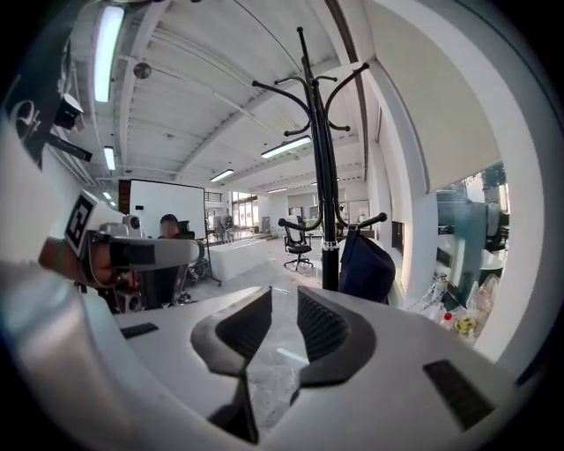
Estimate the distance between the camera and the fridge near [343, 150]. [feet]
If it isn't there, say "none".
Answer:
none
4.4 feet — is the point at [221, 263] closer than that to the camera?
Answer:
nope
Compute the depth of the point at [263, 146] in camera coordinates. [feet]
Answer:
around 9.8 feet
